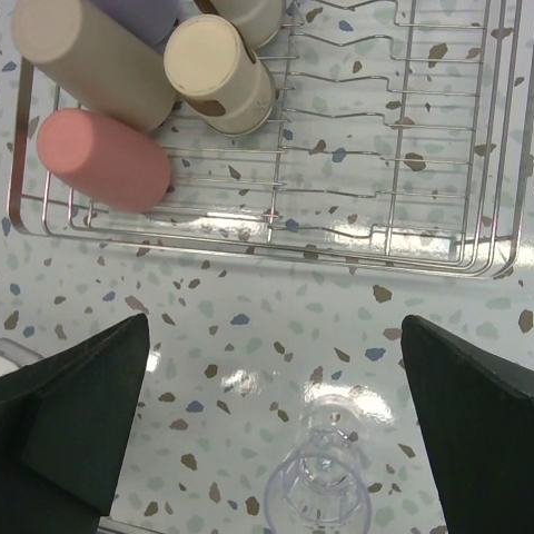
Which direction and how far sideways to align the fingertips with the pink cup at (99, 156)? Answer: left 13.7cm
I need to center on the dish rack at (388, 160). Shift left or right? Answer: right
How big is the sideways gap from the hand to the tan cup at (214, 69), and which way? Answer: left 4.7cm
